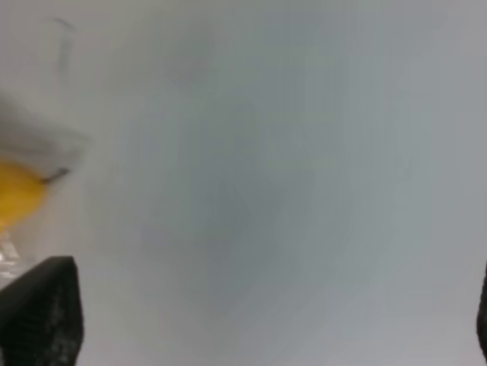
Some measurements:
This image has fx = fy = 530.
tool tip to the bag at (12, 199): 294 mm
